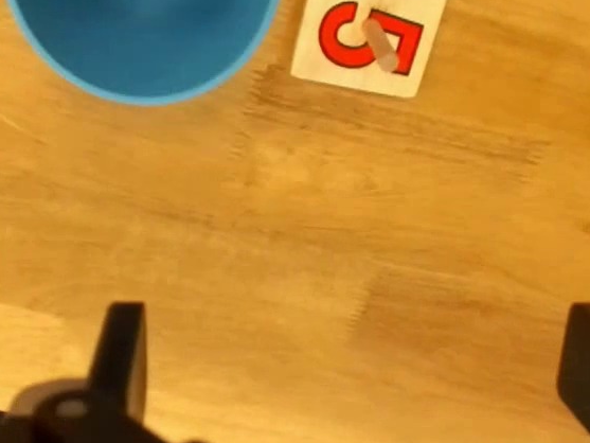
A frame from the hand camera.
Operator: Let me know the depth of the blue cup near (149, 40). In cm, please.
Robot: 29.2 centimetres
Operator: Let me know the depth of the wooden peg strip near (355, 66). In cm, please.
Robot: 32.8 centimetres
Operator: Let me know the depth of the surface at (422, 60). In cm, please.
Robot: 33.2 centimetres
Operator: Let me know the depth of the surface at (275, 369). In cm, please.
Robot: 40.9 centimetres
Operator: Let me know the depth of the surface at (321, 249). In cm, please.
Robot: 37.8 centimetres
Operator: Let me know the depth of the surface at (388, 68). In cm, please.
Robot: 32.4 centimetres
Operator: Straight-line distance, the surface at (177, 338) to the blue cup near (149, 40)? In cm, please.
Robot: 16.7 centimetres
Operator: does the camera sit more than 88 centimetres from the surface at (177, 338)
True or false?
Robot: false
